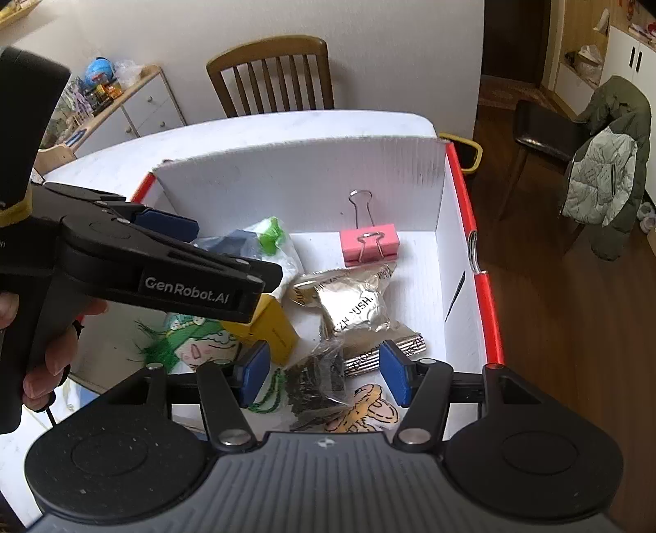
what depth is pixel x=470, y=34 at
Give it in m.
0.733 m.
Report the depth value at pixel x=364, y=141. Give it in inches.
8.8 in.
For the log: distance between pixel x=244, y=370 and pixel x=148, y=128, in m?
1.276 m.
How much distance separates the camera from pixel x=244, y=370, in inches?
3.7 in.
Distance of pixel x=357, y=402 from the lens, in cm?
19.0 cm.
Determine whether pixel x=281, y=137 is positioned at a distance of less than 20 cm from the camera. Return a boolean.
False
